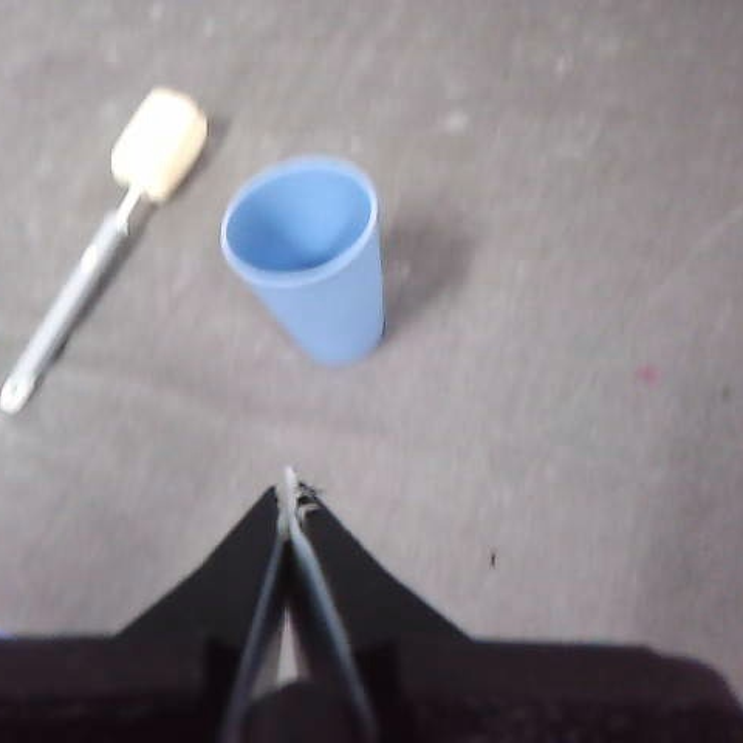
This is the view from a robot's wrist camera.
The in-plane displacement between the gripper axis and the ribbed blue plastic cup amounts to 0.3 in to the right and 0.1 in up.
Moving straight along its axis, the tool tip reaches the level of the ribbed blue plastic cup after 11.6 in.
